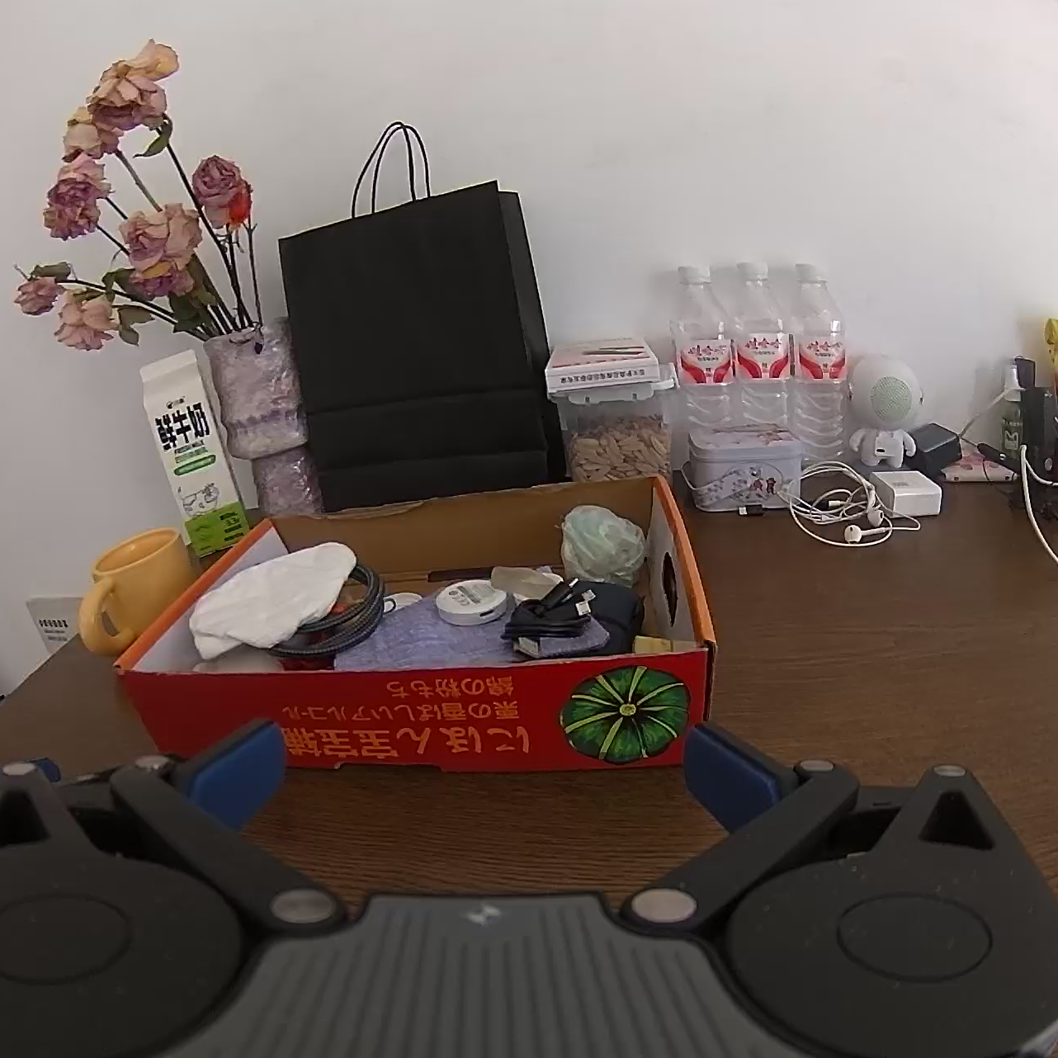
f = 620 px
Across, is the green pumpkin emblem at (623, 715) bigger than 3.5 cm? Yes.
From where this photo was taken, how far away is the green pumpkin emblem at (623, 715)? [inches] 10.6 in.
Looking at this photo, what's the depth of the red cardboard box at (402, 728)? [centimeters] 29.4 cm.
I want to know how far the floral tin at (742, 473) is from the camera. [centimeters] 52.1 cm.
